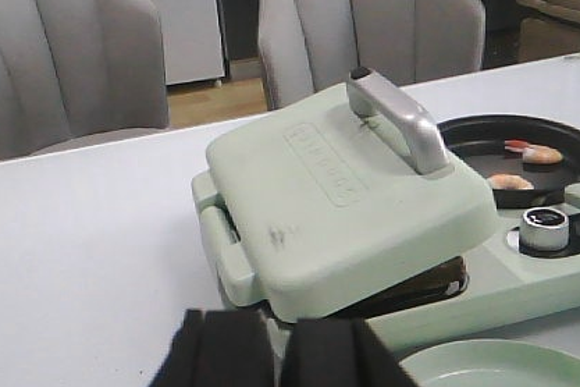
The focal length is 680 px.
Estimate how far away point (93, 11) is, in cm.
167.5
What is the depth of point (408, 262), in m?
0.438
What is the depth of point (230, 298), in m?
0.471
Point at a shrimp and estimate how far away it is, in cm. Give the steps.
Position in the image: (534, 153)
Edges: (505, 146), (561, 160)
Span in pixels = sqrt((561 - 505)^2 + (160 - 146)^2) = 58 px
Physical span ≈ 5.2 cm
Distance from the camera = focal length * physical span / span in pixels = 680 * 5.2 / 58 = 61.0 cm
